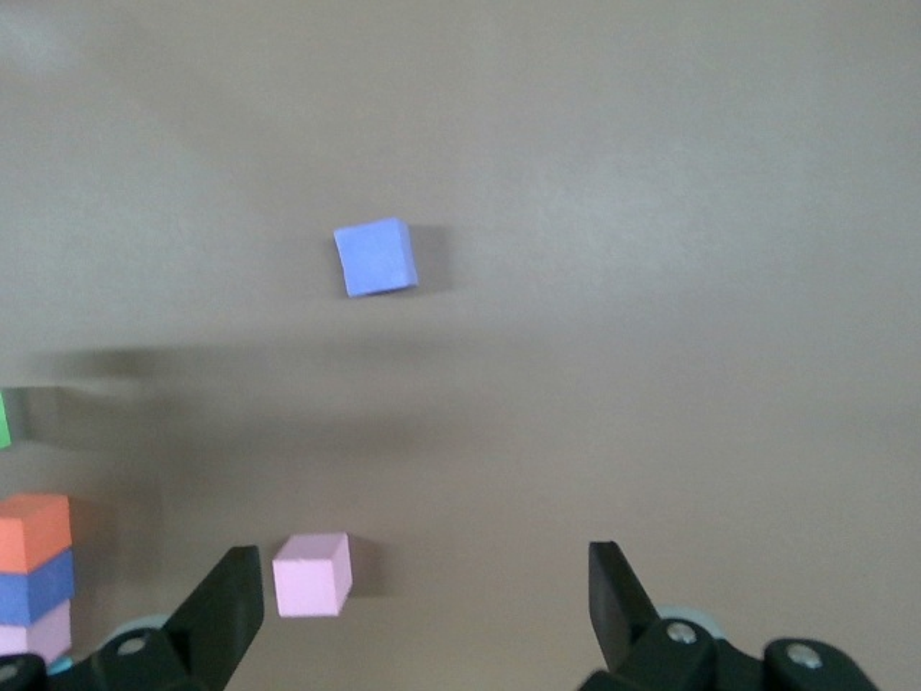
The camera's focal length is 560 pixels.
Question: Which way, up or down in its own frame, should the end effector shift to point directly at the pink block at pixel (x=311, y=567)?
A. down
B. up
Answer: A

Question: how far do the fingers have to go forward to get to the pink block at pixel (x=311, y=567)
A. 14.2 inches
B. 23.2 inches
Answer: A

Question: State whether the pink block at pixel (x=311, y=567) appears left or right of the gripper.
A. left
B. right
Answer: A

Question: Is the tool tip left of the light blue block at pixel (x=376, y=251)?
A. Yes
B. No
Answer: B

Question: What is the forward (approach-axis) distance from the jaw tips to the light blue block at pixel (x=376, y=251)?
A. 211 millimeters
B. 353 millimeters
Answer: B

